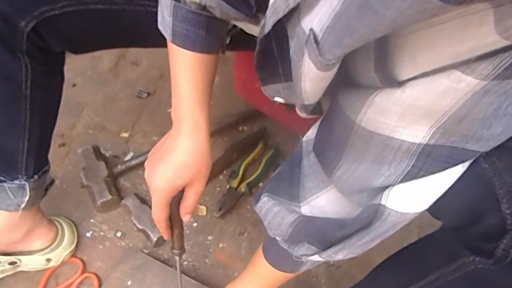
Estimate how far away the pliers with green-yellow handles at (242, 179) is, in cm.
69.2
